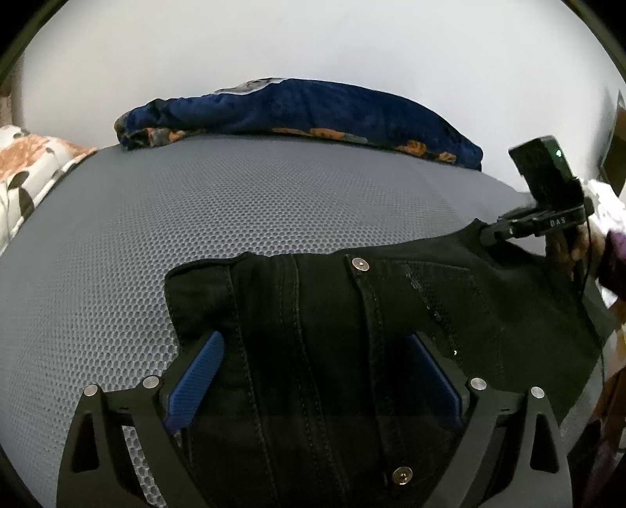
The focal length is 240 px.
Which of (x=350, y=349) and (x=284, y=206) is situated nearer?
(x=350, y=349)

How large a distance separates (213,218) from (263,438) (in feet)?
0.596

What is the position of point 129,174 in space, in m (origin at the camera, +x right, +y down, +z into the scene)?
(-0.258, -0.126, 0.252)

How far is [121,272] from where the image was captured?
0.478 ft

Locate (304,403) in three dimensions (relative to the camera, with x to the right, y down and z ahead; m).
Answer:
(-0.003, 0.060, 0.090)

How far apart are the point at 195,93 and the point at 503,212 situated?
66.1 cm

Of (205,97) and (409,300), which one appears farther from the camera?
(205,97)

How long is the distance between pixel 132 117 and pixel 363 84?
0.467 metres

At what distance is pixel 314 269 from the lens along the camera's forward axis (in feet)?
0.396

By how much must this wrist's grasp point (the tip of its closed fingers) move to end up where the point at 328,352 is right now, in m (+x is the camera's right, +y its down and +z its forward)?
(0.008, 0.004, -0.030)

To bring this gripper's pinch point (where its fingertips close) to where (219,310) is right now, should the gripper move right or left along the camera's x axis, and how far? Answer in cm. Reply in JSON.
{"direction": "left", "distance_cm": 4.3}

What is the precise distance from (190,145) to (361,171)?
0.912ft

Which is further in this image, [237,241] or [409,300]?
[237,241]

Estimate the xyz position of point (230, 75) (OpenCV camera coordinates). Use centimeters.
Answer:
(-16.1, -37.4, 35.1)

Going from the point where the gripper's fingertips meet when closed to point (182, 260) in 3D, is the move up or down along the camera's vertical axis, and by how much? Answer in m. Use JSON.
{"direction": "up", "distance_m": 0.037}

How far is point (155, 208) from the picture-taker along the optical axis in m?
0.205

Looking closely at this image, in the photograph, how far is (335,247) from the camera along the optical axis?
0.197m

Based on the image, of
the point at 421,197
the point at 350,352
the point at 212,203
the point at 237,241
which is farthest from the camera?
the point at 421,197

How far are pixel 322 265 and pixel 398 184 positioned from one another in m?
0.251

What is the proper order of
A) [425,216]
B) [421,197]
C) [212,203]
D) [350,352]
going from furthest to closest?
[421,197]
[425,216]
[212,203]
[350,352]

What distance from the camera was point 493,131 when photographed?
1.542 feet

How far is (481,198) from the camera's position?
0.366 m

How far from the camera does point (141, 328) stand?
0.123m

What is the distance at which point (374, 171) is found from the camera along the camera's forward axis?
1.085ft

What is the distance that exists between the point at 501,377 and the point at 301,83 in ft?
1.540

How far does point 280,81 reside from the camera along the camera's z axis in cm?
33.1

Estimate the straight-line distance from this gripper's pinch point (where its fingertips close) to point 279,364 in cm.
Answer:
3.6
